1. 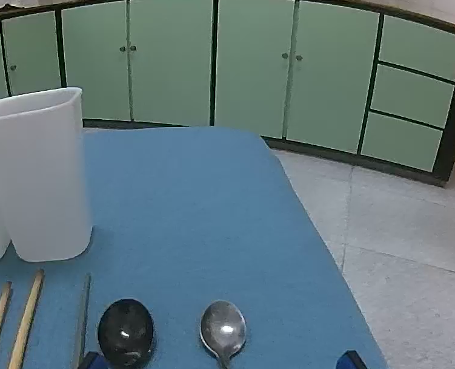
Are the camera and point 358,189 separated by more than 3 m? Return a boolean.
false
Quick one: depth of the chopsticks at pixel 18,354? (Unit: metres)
roughly 0.18 m
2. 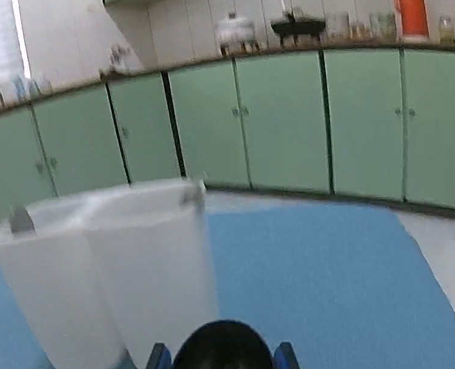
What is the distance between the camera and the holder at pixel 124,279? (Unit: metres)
roughly 0.21 m
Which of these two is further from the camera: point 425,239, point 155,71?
point 155,71
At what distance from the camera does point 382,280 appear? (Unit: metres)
roughly 0.31 m
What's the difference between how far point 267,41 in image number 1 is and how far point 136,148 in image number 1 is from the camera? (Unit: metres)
roughly 1.14 m
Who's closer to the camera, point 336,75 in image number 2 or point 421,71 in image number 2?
point 421,71 in image number 2
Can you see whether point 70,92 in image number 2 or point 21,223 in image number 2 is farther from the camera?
point 70,92 in image number 2
